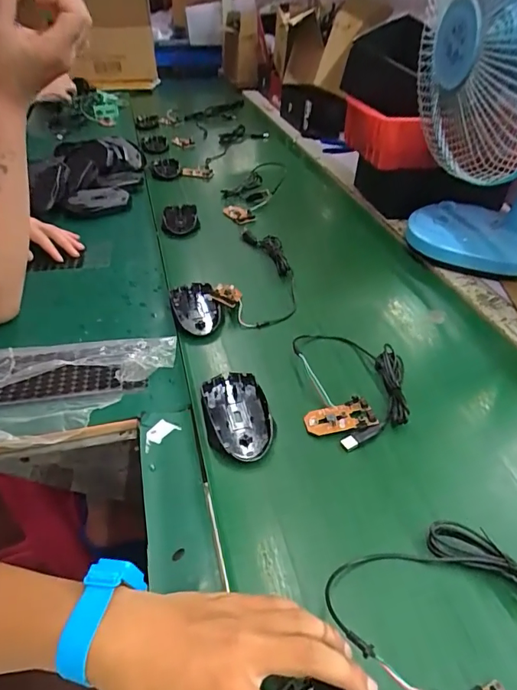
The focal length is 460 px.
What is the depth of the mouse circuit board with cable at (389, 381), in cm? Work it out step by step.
Edge pixels: (302, 334), (358, 448)
Actual size ≈ 13.8 cm
Size in the image = √((358 − 302)² + (448 − 334)²) = 127 px
Depth = focal length × actual size / size in the image = 460 × 13.8 / 127 = 50.0 cm
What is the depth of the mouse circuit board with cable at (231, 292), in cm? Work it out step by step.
Edge pixels: (247, 229), (248, 329)
Actual size ≈ 14.7 cm
Size in the image = √((248 − 247)² + (329 − 229)²) = 100 px
Depth = focal length × actual size / size in the image = 460 × 14.7 / 100 = 67.6 cm
